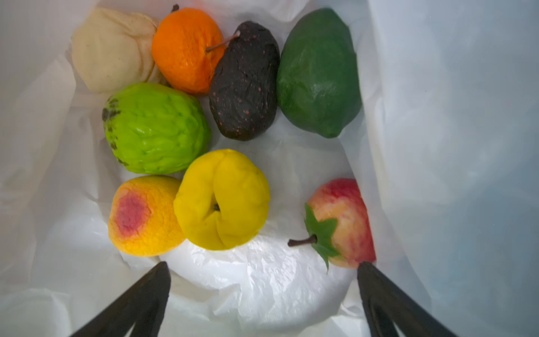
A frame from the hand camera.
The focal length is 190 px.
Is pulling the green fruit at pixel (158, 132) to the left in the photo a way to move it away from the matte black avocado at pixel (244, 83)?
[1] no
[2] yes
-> 2
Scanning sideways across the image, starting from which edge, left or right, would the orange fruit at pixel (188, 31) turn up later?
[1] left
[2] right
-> 2
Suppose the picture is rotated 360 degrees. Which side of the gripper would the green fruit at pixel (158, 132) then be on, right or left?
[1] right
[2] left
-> 2
